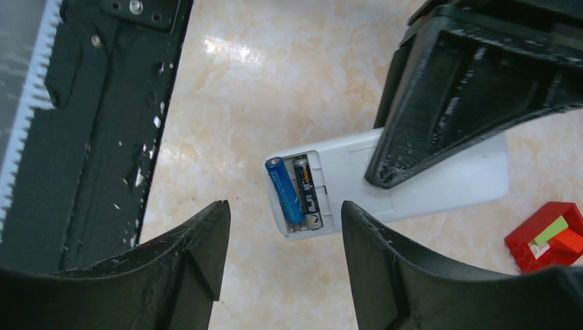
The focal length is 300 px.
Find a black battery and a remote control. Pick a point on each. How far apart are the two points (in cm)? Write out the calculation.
Black battery: at (306, 192), depth ~ 17.0 cm
Remote control: at (440, 180), depth ~ 15.8 cm
Difference in the image plane ~ 7.2 cm
Depth difference = 17.0 - 15.8 = 1.2 cm
Straight-line distance = sqrt(difference in the image plane**2 + depth difference**2) = sqrt(7.2**2 + 1.2**2) = 7.3 cm
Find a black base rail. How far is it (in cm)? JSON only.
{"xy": [89, 124], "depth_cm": 29.7}
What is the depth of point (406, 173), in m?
0.151
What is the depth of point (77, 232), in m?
0.293
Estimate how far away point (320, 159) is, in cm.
16.3
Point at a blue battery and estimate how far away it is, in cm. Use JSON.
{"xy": [284, 190], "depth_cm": 16.8}
